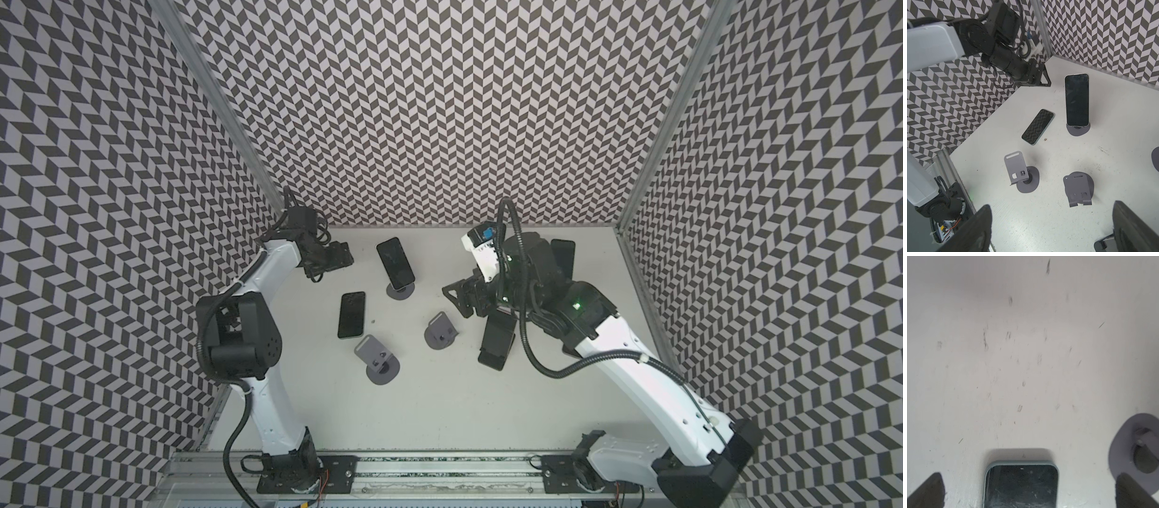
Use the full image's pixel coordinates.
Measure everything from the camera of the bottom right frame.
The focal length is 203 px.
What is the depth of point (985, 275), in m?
0.197
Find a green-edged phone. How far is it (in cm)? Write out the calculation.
Location: (1021, 496)
Opposite edges: (983, 497), (1056, 497)
Apparent size = 1056 - 983 = 73 px
Actual size ≈ 7.1 cm
Depth = focal length * actual size / apparent size = 203 * 7.1 / 73 = 19.7 cm
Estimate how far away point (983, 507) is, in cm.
19.2
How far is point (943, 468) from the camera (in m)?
0.190
